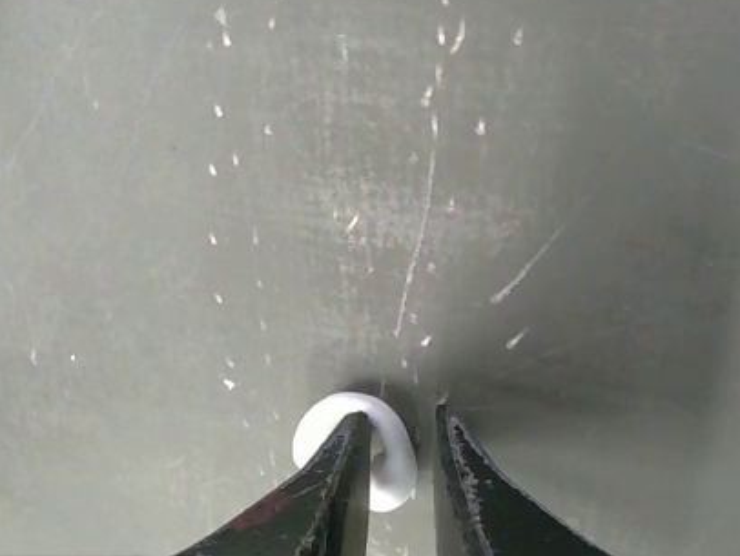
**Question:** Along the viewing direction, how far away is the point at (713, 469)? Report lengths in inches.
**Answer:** 5

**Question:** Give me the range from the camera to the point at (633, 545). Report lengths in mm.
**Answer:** 135

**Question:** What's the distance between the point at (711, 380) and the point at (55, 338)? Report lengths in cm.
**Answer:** 17

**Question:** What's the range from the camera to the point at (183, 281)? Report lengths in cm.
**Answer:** 17

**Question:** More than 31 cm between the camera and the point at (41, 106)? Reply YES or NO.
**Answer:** NO

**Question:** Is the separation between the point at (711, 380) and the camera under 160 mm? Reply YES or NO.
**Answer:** YES

